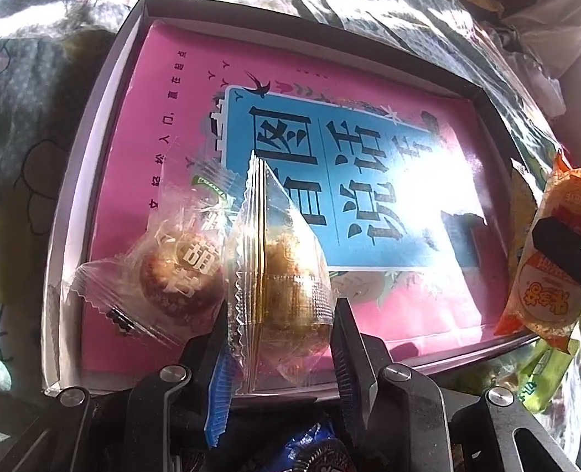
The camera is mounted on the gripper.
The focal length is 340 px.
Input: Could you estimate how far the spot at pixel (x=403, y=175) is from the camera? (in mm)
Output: Approx. 209 millimeters
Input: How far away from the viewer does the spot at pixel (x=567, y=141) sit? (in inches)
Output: Approx. 45.4 inches
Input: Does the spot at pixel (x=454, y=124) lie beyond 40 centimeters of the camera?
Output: No
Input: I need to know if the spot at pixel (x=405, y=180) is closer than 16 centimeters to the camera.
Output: No
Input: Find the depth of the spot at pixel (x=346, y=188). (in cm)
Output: Approx. 18.7 centimeters
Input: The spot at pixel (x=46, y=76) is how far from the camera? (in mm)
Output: Approx. 138 millimeters
